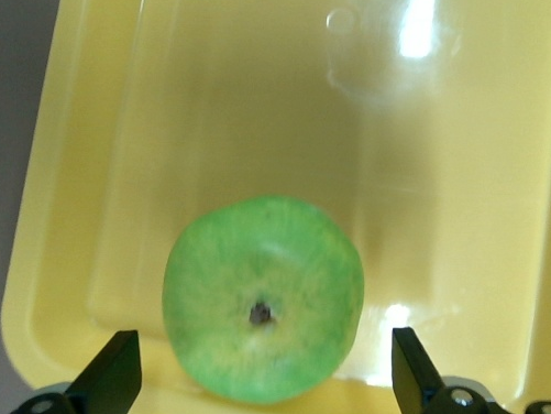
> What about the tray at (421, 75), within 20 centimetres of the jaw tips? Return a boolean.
True
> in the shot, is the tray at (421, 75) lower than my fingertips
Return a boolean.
False
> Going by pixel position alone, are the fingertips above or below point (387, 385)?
Above
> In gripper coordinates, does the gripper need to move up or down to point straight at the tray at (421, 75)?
Up
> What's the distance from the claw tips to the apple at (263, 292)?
3.6 centimetres
